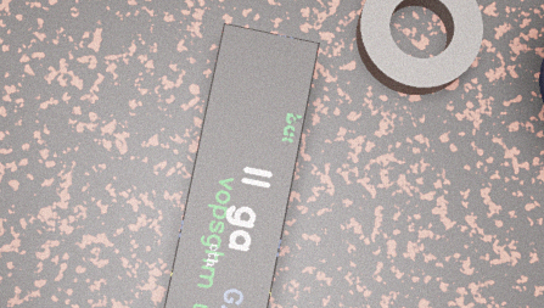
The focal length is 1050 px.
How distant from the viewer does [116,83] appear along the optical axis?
1.705ft

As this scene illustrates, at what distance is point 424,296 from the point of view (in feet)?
1.674

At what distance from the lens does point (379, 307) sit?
1.669 feet

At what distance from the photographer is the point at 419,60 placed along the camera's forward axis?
1.667 feet

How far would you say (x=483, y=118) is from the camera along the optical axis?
20.66 inches

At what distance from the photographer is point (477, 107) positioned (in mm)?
526

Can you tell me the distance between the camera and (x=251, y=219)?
1.570ft

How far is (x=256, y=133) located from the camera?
484mm
